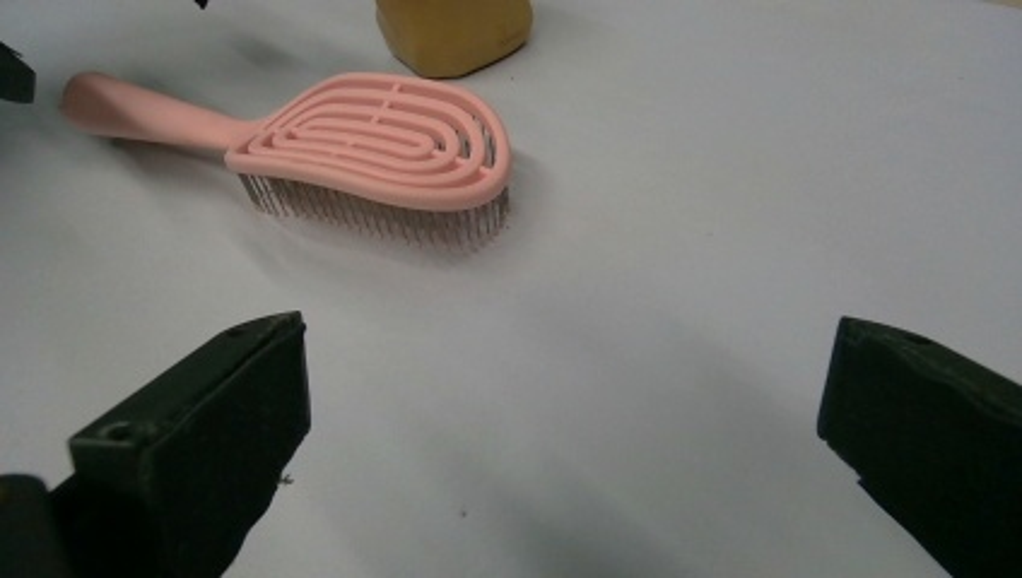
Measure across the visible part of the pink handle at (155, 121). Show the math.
Physical size ≈ 2.1 cm
Edges: (149, 141), (163, 98)
Apparent size = √((163 - 149)² + (141 - 98)²) = 45 px
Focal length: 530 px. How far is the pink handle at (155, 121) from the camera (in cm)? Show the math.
Depth = focal length × physical size / apparent size = 530 × 2.1 / 45 = 24.7 cm
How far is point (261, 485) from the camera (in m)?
0.074
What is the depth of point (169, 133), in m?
0.234
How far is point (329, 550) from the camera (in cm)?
14.1
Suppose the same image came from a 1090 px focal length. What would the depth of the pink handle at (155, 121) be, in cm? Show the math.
Depth = focal length × physical size / apparent size = 1090 × 2.1 / 45 = 50.9 cm
